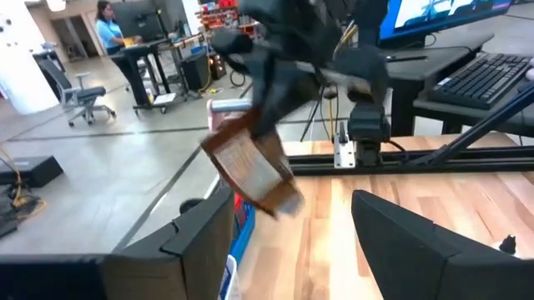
* **side offset from the fingertips to the packet:** Left 2.8 centimeters
* **gripper approach offset of the packet:** 14.9 centimeters
